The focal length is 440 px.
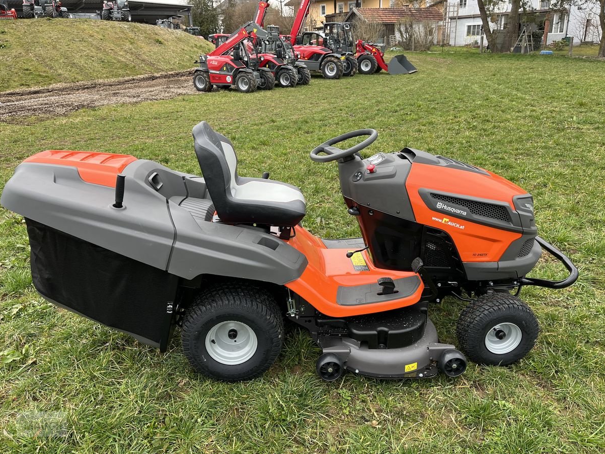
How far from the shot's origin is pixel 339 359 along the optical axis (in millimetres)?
2271

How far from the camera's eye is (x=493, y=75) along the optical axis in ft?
46.4

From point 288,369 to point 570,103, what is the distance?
8.77m

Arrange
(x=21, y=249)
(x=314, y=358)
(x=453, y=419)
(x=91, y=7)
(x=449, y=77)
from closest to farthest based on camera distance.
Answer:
1. (x=453, y=419)
2. (x=314, y=358)
3. (x=21, y=249)
4. (x=449, y=77)
5. (x=91, y=7)

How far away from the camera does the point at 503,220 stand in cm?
225

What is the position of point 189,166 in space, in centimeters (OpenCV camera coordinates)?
(-157, -84, 608)

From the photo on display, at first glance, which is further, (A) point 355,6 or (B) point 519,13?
(A) point 355,6

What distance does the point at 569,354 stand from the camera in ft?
8.15

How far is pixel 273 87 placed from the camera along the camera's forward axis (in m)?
14.7

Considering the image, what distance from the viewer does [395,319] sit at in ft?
7.89

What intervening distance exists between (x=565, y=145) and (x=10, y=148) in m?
8.89

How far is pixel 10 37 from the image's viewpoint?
826 inches

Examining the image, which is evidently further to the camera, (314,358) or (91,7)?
(91,7)

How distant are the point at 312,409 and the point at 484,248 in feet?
3.98

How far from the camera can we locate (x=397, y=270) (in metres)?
2.54

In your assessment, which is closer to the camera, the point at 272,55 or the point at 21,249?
the point at 21,249

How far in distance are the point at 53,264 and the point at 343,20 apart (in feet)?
152

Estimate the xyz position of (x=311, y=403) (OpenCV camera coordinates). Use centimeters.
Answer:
(4, 89, 222)

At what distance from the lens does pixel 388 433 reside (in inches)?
80.7

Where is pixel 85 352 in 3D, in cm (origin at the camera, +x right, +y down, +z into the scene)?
(-128, 74, 259)

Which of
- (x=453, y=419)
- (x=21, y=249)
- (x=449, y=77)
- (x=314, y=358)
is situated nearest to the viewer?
(x=453, y=419)

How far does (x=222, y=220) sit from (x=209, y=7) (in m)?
52.8

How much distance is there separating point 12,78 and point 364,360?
19596 mm
